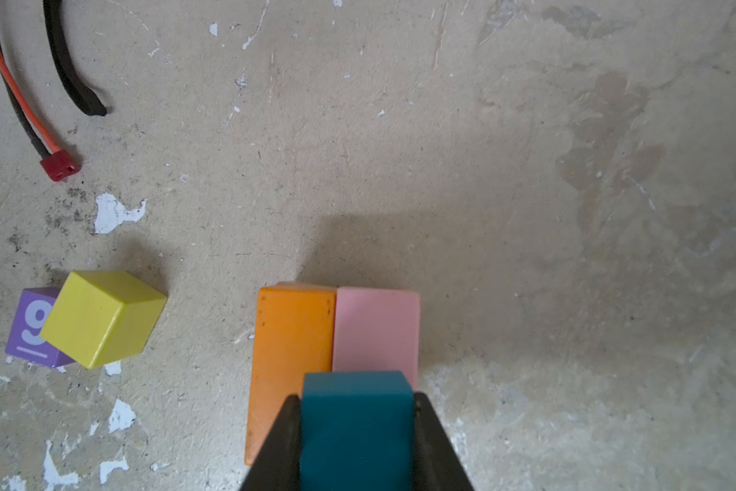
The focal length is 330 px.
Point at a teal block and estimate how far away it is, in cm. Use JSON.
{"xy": [356, 408], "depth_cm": 8.5}
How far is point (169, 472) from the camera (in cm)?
15.8
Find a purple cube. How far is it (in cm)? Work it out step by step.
Pixel: (28, 347)
Opposite edges: (26, 289), (41, 364)
Apparent size = √((41 - 26)² + (364 - 289)²) = 76 px
Actual size ≈ 3.5 cm
Distance = focal length · actual size / apparent size = 330 · 3.5 / 76 = 15.2 cm
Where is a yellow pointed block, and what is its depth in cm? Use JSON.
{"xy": [105, 311], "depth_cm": 13.9}
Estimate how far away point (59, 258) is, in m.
0.178
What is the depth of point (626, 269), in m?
0.149
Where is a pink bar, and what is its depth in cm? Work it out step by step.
Pixel: (375, 339)
Opposite edges: (333, 335), (418, 340)
Apparent size = √((418 - 333)² + (340 - 335)²) = 85 px
Actual size ≈ 2.9 cm
Distance = focal length · actual size / apparent size = 330 · 2.9 / 85 = 11.3 cm
